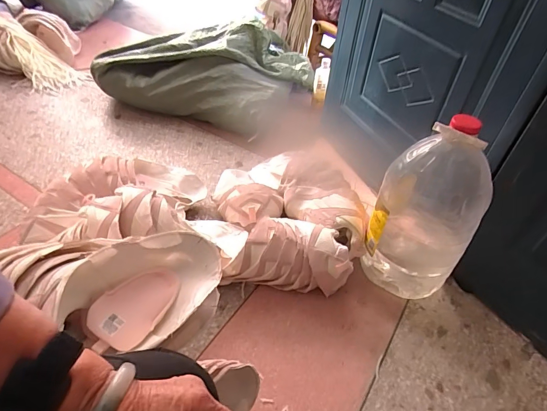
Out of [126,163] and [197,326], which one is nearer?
[197,326]

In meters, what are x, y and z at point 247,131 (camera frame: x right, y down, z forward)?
(-0.089, -0.257, 1.277)

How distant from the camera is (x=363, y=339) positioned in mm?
771

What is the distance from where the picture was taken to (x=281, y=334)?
766 millimetres

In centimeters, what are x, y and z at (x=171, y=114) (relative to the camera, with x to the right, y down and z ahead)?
(-35.5, -31.5, 128.1)

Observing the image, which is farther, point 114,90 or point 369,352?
point 114,90

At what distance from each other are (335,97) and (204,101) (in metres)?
0.438

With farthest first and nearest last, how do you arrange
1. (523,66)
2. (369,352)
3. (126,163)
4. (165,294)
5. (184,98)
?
1. (184,98)
2. (126,163)
3. (369,352)
4. (523,66)
5. (165,294)

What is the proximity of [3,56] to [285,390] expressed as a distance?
4.997ft

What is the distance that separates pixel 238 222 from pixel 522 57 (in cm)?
64.3

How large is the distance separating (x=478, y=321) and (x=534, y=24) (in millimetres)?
591

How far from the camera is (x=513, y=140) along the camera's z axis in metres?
0.661

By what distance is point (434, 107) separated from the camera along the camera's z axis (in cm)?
80.8

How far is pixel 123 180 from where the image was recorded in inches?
33.72

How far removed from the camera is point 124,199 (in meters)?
0.750

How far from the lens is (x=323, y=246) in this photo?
0.775 metres

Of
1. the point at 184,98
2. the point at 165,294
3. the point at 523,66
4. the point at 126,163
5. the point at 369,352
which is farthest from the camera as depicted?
the point at 184,98

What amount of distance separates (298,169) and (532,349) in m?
0.661

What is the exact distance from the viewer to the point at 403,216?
902 mm

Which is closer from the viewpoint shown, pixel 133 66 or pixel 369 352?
pixel 369 352

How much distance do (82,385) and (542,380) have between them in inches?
33.34

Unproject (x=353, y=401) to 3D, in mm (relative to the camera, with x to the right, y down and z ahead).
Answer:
(147, 361, 679)

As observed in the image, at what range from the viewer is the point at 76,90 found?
1394 mm
